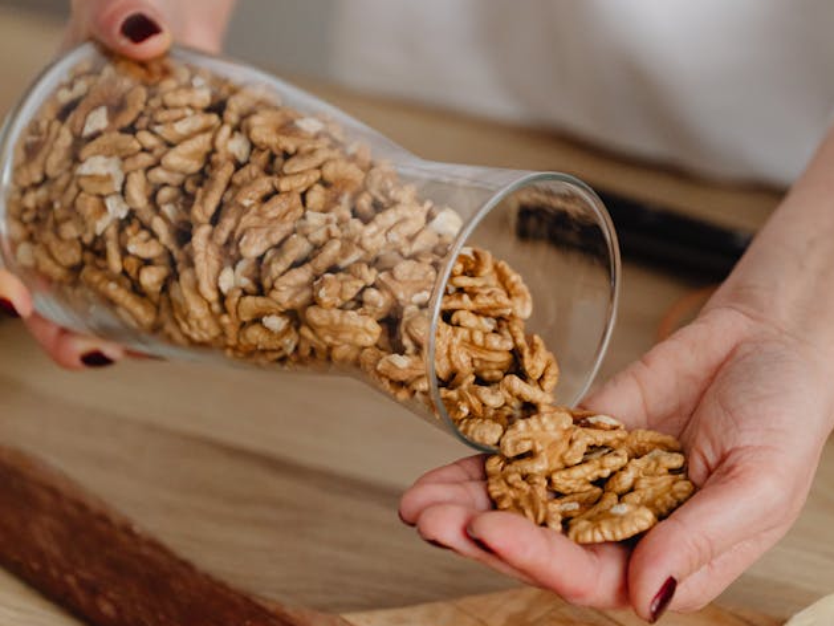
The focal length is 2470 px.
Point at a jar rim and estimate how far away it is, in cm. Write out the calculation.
Position in the image: (464, 242)
Edge pixels: (446, 426), (577, 175)
Size in the image = sqrt((577 - 446)^2 + (426 - 175)^2) = 283 px
True size ≈ 9.2 cm
Depth = focal length * true size / size in the image = 2470 * 9.2 / 283 = 80.3 cm
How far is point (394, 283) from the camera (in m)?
0.811
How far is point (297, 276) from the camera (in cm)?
82.3
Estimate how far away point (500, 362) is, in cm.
86.0
